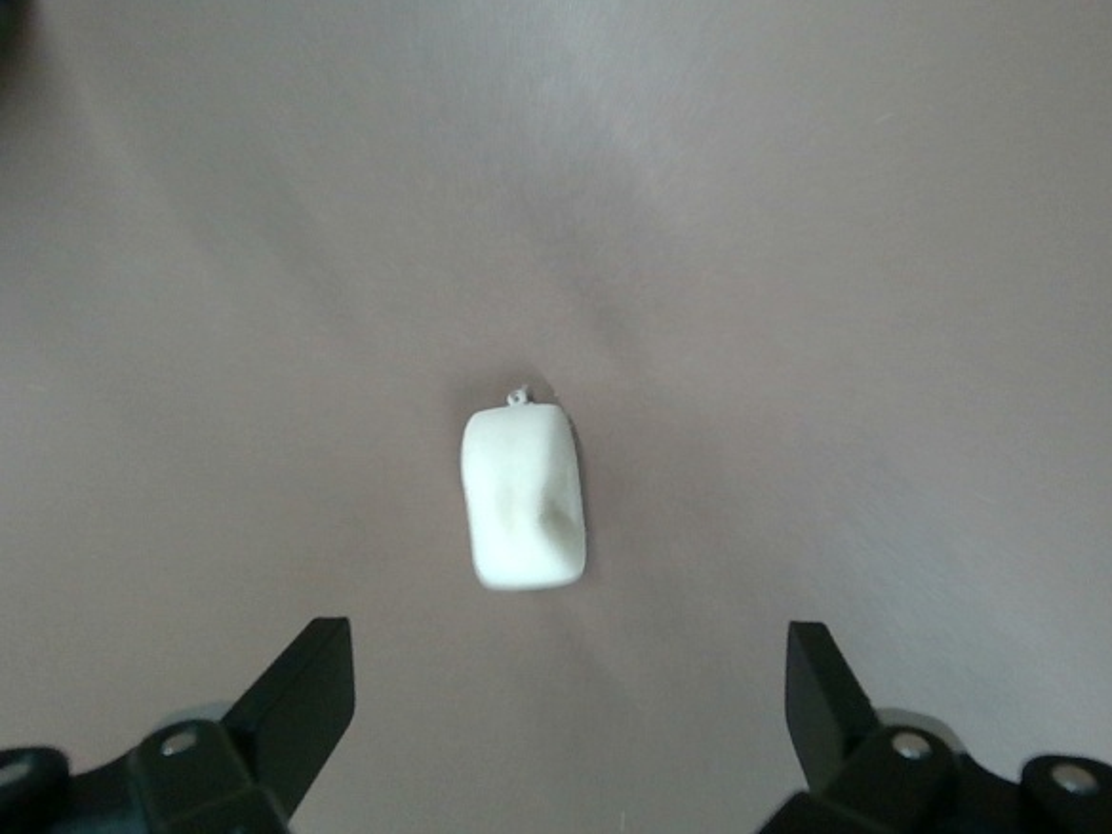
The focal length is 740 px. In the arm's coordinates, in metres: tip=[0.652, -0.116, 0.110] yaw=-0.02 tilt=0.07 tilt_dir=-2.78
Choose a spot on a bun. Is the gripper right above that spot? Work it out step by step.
Bun: at (524, 497)
Where the gripper would land: (608, 514)
Gap right in the image ≈ -0.025 m
Gap up in the image ≈ 0.015 m
Image right, in the arm's axes = (cos(yaw), sin(yaw)) = (cos(-0.02), sin(-0.02)) = (1.000, -0.020)
Image up, in the arm's axes = (-sin(yaw), cos(yaw)) = (0.020, 1.000)
Move = gap right × image right + gap up × image up = -0.025 × (1.000, -0.020) + 0.015 × (0.020, 1.000) = (-0.025, 0.015) m
New position = tip + move = (0.652, -0.116) + (-0.025, 0.015) = (0.627, -0.101) m
Distance to move = √((-0.025)² + 0.015²) = 0.029 m
Lined up (within 0.02 m)? 0.029 ≥ 0.02, so no
